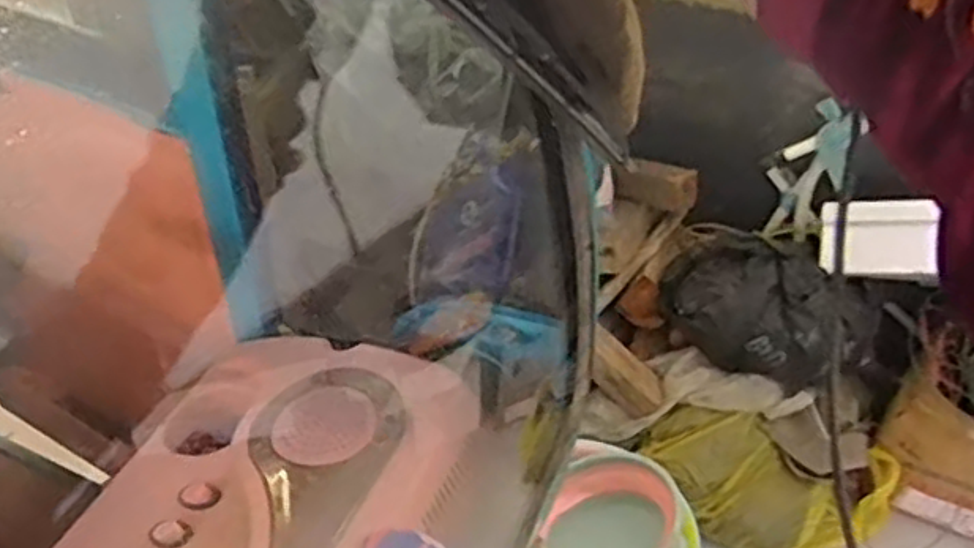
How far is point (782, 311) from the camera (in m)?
1.41
